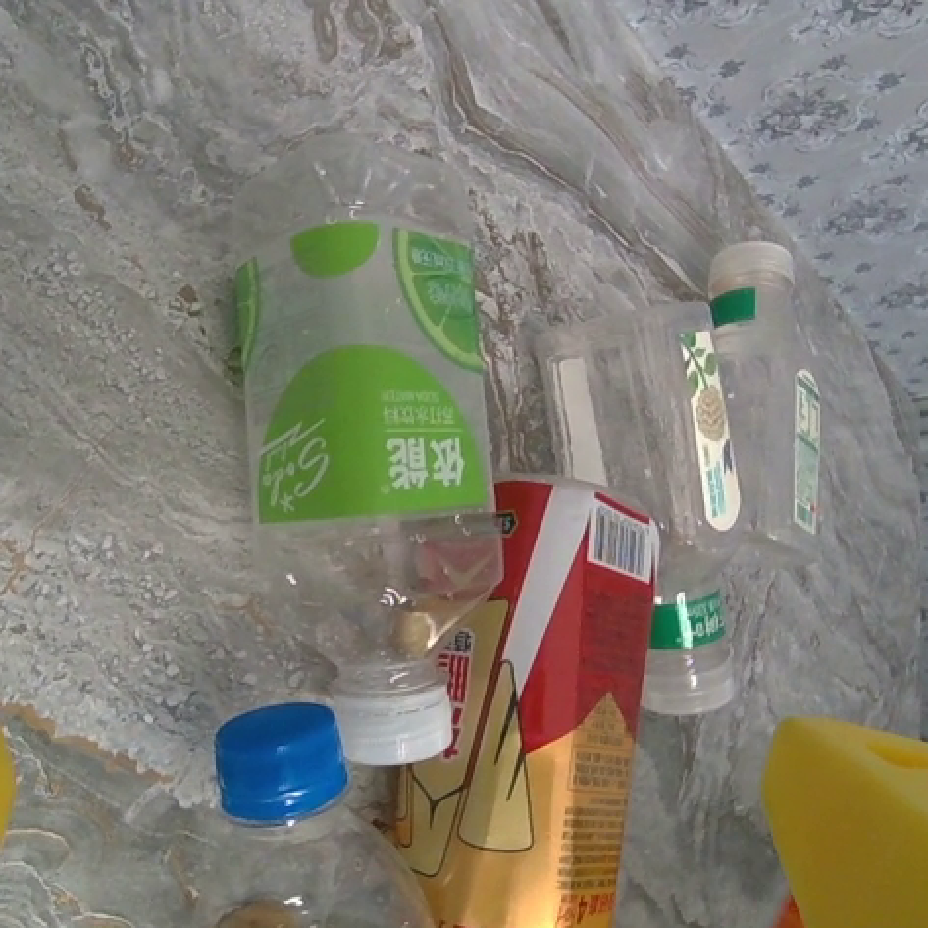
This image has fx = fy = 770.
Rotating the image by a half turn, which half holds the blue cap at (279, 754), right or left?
right
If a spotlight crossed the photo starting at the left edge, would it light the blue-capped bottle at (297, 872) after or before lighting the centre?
before
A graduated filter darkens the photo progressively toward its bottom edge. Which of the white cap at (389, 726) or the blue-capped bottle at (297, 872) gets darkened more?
the blue-capped bottle
